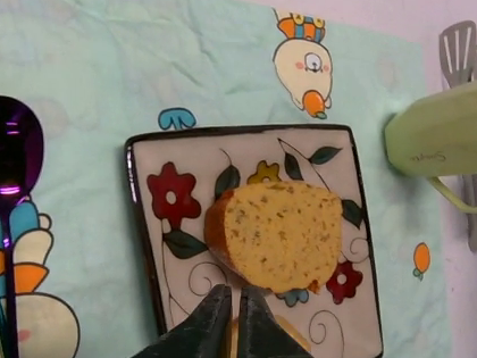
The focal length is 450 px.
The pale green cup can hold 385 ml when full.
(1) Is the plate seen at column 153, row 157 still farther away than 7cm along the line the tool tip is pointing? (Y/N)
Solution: Y
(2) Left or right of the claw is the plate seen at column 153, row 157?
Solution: Left, as far as I can tell.
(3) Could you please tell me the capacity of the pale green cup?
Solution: 385 ml
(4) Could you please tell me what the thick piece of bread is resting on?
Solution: The bread is resting on a square plate with a floral pattern.
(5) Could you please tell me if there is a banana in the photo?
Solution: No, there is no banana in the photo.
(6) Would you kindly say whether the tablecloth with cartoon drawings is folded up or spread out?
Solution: Spread out
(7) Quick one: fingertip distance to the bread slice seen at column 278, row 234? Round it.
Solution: The fingertips are 16cm from the bread slice seen at column 278, row 234.
